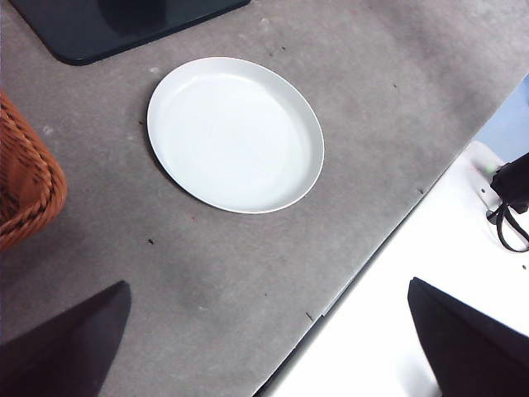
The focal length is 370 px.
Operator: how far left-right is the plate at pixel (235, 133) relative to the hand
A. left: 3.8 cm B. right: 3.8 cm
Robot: A
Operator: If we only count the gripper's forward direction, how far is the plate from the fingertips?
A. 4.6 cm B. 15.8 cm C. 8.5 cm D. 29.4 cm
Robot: D
